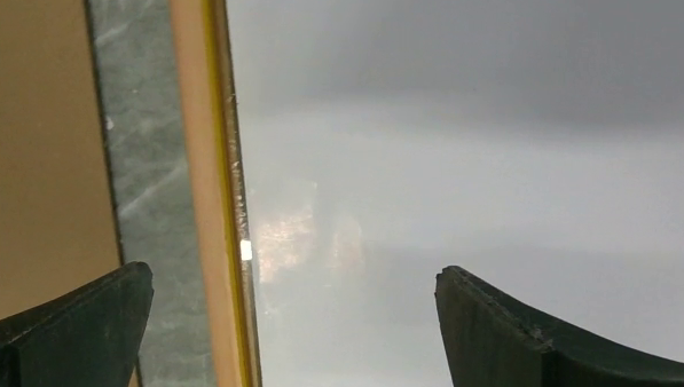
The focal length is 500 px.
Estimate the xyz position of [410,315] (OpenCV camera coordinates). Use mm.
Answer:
(35, 63, 257)

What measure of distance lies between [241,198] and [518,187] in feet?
0.427

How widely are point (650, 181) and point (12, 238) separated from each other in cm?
32.5

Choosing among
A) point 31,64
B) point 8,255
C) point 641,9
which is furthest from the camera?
point 8,255

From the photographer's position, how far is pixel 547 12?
20.8cm

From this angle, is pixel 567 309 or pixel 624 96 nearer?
pixel 624 96

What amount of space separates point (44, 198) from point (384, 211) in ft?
0.592

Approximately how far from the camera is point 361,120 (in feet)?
0.750

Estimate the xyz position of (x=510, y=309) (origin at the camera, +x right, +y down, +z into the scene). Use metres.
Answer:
(0.034, 0.024, 0.103)

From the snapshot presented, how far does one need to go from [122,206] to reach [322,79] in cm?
12.5

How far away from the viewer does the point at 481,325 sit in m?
0.110

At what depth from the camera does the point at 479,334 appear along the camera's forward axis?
0.112m

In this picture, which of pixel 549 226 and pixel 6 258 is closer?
pixel 549 226

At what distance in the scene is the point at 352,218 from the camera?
24.4 centimetres

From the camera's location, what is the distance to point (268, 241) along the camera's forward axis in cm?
25.1

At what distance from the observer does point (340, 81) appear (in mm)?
224

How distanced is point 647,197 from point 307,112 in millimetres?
156

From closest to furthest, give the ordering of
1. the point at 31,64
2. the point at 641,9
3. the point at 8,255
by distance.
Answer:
the point at 641,9 → the point at 31,64 → the point at 8,255

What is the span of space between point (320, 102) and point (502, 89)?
0.260 ft

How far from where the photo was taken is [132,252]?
0.262 metres

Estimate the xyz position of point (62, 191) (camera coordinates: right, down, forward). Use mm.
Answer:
(-148, -1, 253)

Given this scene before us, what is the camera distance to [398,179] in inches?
9.27
